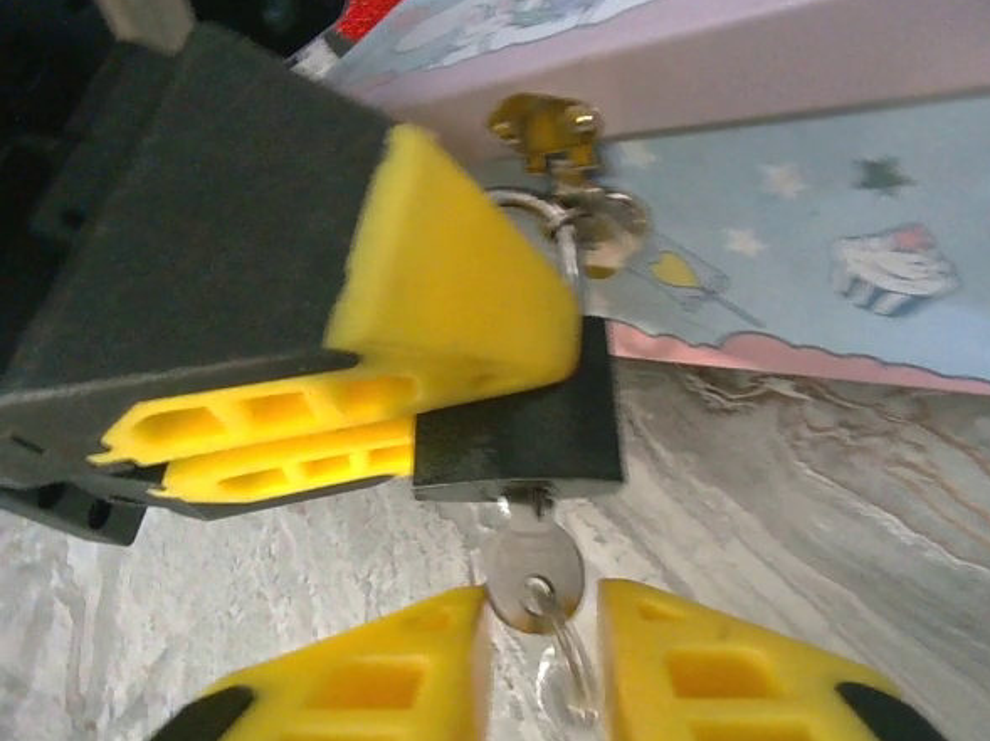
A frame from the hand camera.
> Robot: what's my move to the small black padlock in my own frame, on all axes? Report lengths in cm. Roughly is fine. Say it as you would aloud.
Left by zero centimetres, up by two centimetres, forward by one centimetre.
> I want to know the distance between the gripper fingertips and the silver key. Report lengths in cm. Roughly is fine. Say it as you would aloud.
One centimetre.
